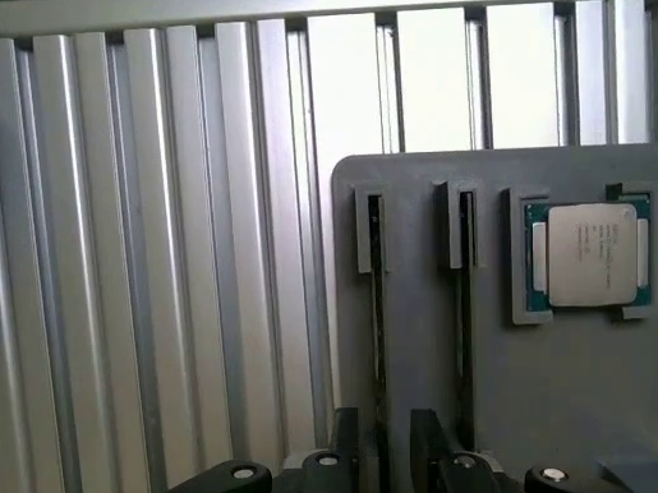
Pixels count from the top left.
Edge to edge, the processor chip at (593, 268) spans 0.038 meters.
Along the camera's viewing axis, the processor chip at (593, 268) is 0.207 meters out.
